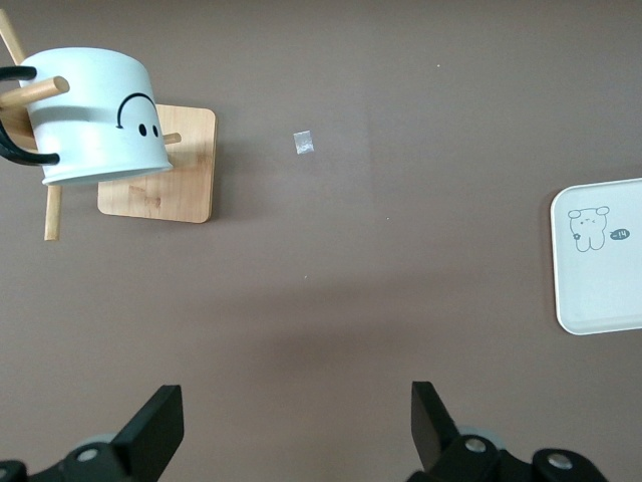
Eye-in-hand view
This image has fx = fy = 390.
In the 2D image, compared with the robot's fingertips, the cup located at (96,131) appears higher.
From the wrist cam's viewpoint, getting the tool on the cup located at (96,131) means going up.
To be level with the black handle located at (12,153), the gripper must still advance 9.4 cm.
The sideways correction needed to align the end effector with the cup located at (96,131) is 15.1 cm to the left.
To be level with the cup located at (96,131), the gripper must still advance 12.1 cm.
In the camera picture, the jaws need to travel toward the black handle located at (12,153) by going up.
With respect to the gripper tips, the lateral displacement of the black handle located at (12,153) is 19.0 cm to the left.
